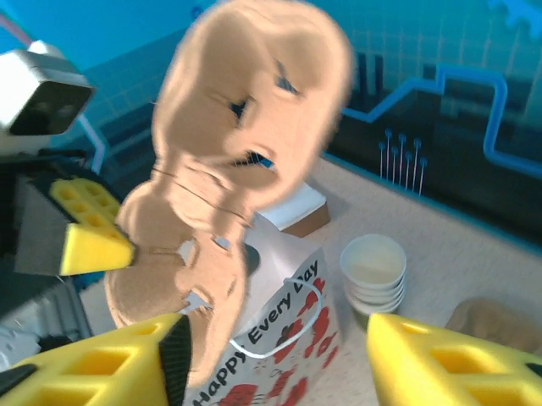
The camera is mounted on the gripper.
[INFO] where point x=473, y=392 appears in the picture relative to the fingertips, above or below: below
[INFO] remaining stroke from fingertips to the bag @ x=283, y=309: 20.2 cm
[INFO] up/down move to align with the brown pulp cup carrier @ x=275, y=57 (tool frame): up 6.5 cm
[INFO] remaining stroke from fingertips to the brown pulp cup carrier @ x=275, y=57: 13.5 cm
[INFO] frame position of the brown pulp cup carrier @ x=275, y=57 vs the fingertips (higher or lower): higher
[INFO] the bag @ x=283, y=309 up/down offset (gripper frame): down 18.4 cm
